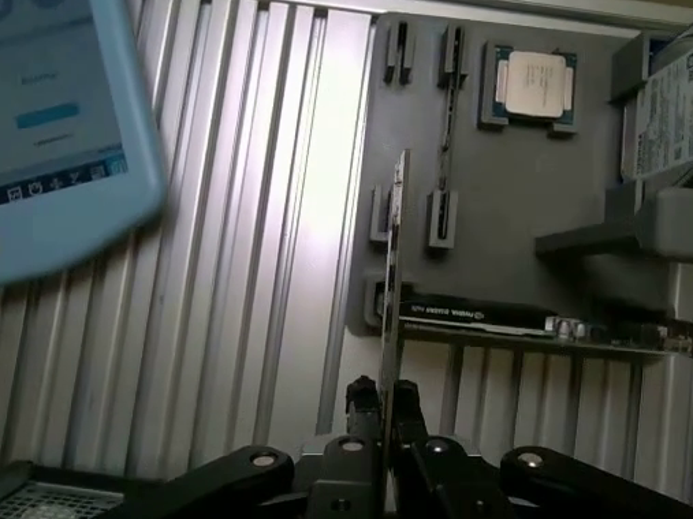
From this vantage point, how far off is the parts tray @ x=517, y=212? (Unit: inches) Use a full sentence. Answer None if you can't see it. The distance from the camera to the parts tray @ x=517, y=212 is 13.7 in.
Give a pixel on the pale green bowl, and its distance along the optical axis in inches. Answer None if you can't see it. None
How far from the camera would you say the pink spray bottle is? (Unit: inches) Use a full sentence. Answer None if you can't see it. None
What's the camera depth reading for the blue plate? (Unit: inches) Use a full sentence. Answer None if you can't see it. None
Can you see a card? yes
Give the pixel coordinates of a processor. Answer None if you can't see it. x=537, y=79
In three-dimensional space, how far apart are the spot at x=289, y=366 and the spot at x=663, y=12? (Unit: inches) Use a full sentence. The spot at x=289, y=366 and the spot at x=663, y=12 sit about 13.9 in from each other.
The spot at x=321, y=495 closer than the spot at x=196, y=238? yes
